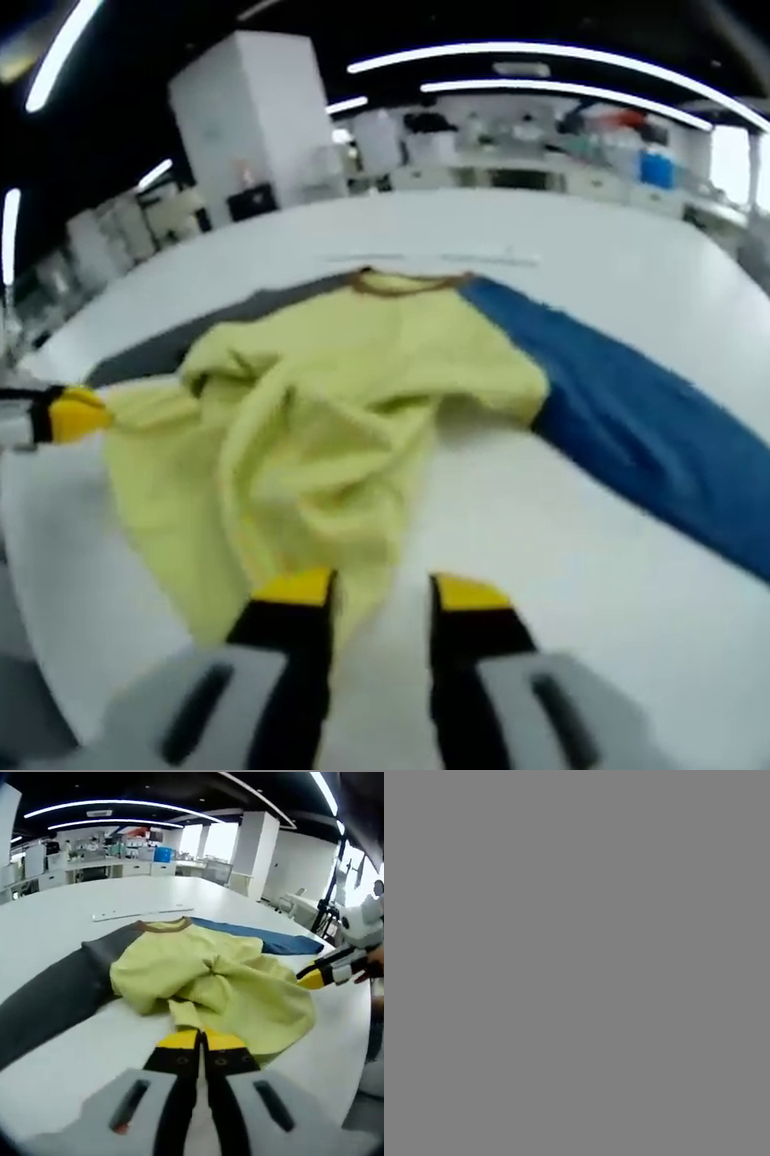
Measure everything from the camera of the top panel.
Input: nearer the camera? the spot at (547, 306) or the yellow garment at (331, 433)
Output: The yellow garment at (331, 433).
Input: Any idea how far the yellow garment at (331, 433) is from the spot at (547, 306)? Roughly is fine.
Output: Around 0.23 m.
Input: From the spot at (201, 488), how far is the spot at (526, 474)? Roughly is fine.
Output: Around 0.18 m.
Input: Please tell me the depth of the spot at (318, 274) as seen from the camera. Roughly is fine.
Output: Around 0.43 m.
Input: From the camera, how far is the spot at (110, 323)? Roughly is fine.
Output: Around 0.61 m.
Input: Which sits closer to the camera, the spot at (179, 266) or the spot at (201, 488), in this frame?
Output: The spot at (201, 488).
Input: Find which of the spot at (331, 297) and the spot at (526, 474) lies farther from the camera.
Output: The spot at (331, 297).
